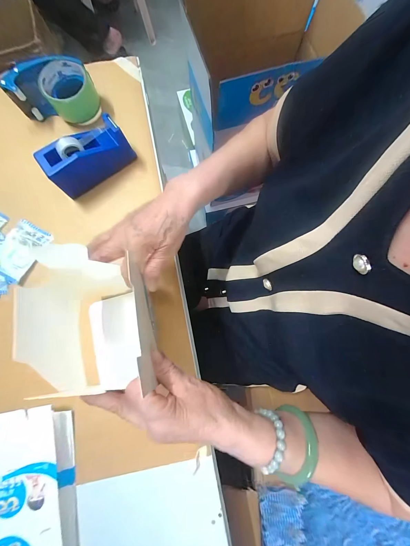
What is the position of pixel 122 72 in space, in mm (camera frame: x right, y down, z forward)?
(-180, -440, 469)

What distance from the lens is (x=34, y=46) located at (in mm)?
837

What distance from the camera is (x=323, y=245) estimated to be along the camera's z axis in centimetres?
20.5

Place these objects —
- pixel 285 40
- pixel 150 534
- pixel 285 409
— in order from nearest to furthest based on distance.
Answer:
1. pixel 285 409
2. pixel 150 534
3. pixel 285 40

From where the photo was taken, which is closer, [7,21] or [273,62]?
[273,62]

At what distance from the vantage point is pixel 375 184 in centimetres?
16.1

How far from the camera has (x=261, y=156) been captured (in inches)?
12.84

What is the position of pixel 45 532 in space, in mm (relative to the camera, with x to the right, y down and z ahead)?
(-215, 350, 289)

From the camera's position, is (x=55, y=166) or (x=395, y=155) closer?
(x=395, y=155)

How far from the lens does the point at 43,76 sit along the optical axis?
1.343 ft

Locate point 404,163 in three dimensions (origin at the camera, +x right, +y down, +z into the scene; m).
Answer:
(0.135, -0.074, 0.145)

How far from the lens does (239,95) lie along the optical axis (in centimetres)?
42.0

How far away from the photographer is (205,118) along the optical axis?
0.504 meters

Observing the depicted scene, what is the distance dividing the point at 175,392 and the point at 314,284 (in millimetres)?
180

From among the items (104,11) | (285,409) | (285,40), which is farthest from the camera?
(104,11)

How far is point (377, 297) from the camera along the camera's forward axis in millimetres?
174

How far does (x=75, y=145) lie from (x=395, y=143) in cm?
42.1

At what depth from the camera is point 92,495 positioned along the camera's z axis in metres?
0.347

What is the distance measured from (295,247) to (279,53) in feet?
2.214

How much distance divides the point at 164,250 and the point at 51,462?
34.3 centimetres

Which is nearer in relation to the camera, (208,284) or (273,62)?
(208,284)

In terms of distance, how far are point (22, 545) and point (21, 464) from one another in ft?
0.314

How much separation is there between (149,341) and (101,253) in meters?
0.125
